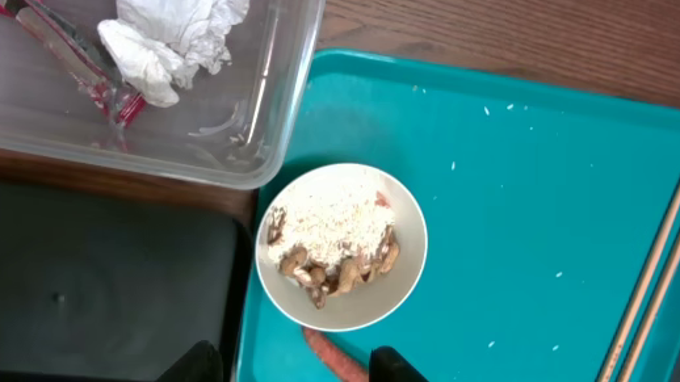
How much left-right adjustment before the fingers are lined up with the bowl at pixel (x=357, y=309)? right by 45mm
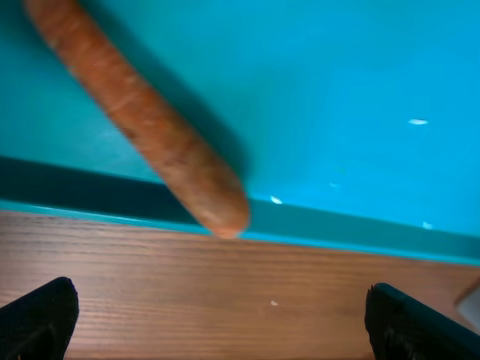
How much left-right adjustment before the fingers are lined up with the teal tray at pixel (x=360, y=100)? right by 63mm
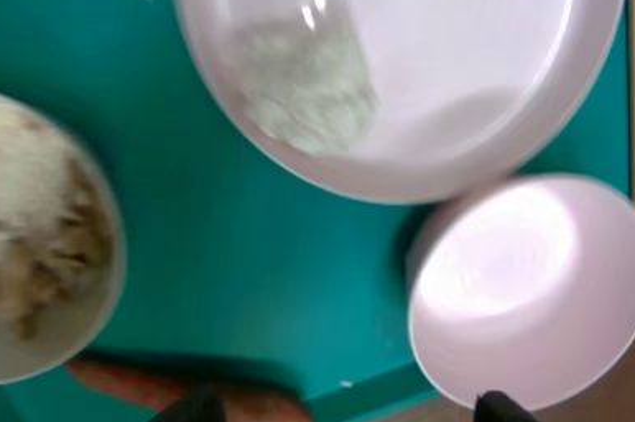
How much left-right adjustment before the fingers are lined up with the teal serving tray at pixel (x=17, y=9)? left by 133mm
